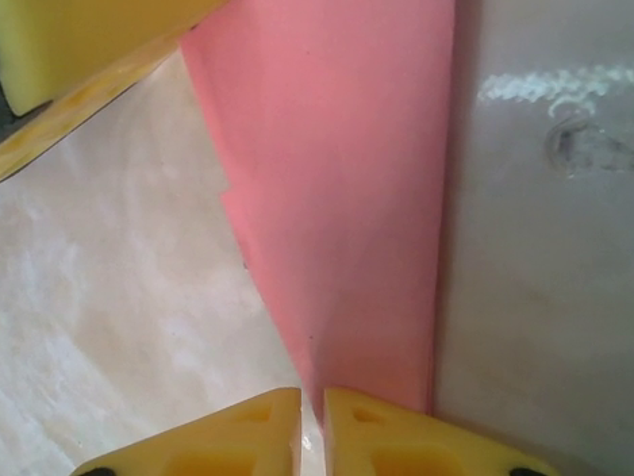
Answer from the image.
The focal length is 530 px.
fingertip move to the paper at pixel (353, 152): Right 5 millimeters / up 47 millimeters / forward 4 millimeters.
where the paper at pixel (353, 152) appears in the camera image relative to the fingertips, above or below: Above.
